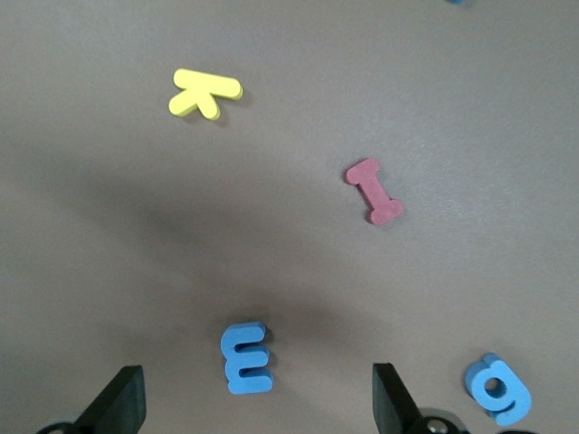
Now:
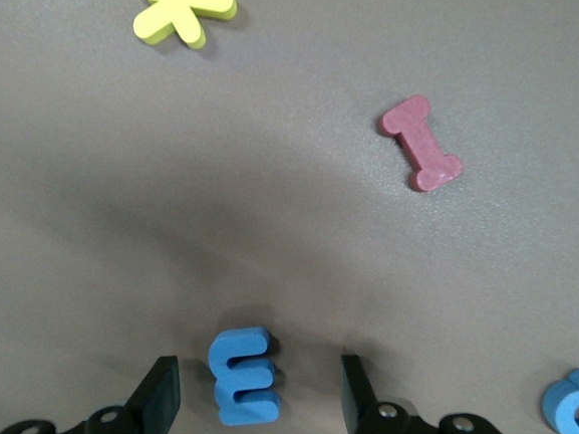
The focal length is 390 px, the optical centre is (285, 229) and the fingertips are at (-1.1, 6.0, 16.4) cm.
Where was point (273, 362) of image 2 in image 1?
[268, 347]
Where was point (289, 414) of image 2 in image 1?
[280, 386]
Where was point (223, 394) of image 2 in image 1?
[231, 371]
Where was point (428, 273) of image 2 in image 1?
[381, 283]
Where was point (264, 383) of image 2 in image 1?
[261, 363]
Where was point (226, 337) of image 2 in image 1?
[233, 329]
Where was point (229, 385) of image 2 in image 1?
[236, 364]
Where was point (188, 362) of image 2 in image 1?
[203, 342]
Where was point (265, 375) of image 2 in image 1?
[262, 357]
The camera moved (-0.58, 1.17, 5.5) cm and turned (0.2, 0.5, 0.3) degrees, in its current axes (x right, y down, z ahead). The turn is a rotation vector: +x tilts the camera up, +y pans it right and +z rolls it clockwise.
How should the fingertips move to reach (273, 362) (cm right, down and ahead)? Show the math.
Match in image 1: (268, 347)
Lens distortion: small
With the camera's turn undone = (268, 347) rotated by (-0.2, -0.5, -0.3) degrees = (265, 349)
Shift in y = 349 − 362 = -13 px
Pixels from centre = 349 − 229 = 120 px
Depth = (focal length × move down − pixels from centre × move ahead) ÷ shift = (390 × 1.17 − 120 × 5.5) ÷ (-13) = (456.3 − 660) ÷ (-13) = -203.7 ÷ (-13) = 15.7 cm
Right of the camera = (x − centre x) × depth ÷ focal length = (273 − 285) × 15.7 ÷ 390 = -0.5 cm
Down from the camera = (y − centre y) × depth ÷ focal length = (362 − 229) × 15.7 ÷ 390 = 5.4 cm
From the fingertips = (right, down, depth) − fingertips = (-0.5, 5.4, 15.7) − (-1.1, 6.0, 16.4) = (0.6, -0.6, -0.7) cm
If I closed now, would that point be between the fingertips? yes
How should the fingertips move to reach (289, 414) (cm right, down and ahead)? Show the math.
Match in image 1: (280, 386)
Lens distortion: small
With the camera's turn undone = (280, 386) rotated by (-0.2, -0.5, -0.3) degrees = (277, 388)
Shift in y = 388 − 414 = -26 px
Pixels from centre = 388 − 229 = 159 px
Depth = (focal length × move down − pixels from centre × move ahead) ÷ shift = (390 × 1.17 − 159 × 5.5) ÷ (-26) = (456.3 − 874.5) ÷ (-26) = -418.2 ÷ (-26) = 16.1 cm
Right of the camera = (x − centre x) × depth ÷ focal length = (289 − 285) × 16.1 ÷ 390 = 0.2 cm
Down from the camera = (y − centre y) × depth ÷ focal length = (414 − 229) × 16.1 ÷ 390 = 7.6 cm
From the fingertips = (right, down, depth) − fingertips = (0.2, 7.6, 16.1) − (-1.1, 6.0, 16.4) = (1.3, 1.6, -0.3) cm
If I closed now, would that point be between the fingertips? maybe
